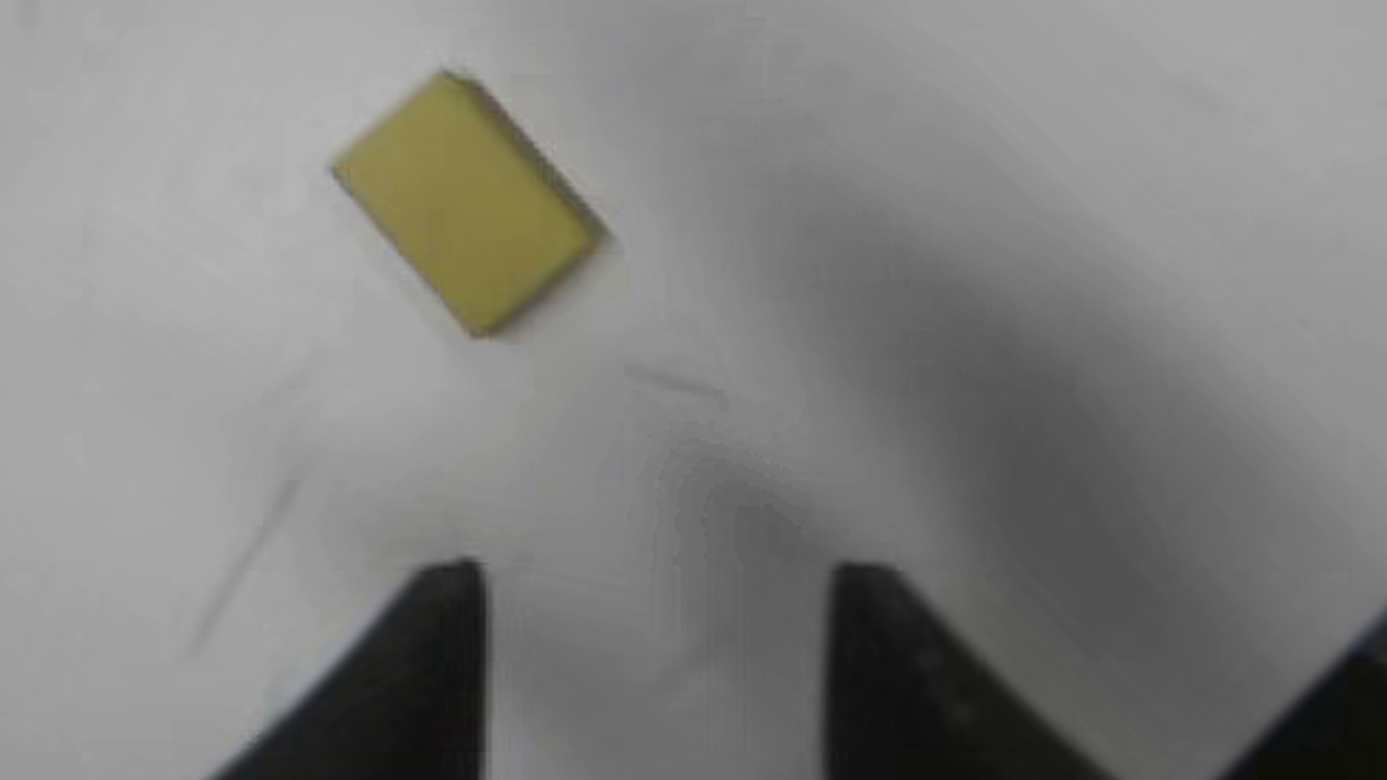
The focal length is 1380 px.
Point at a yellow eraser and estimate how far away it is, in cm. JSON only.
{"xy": [470, 202], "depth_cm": 18.5}
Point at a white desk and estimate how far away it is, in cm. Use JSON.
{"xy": [1077, 7], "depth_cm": 19.5}
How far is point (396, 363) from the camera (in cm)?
19.7
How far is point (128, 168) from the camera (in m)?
0.20
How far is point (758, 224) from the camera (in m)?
0.20
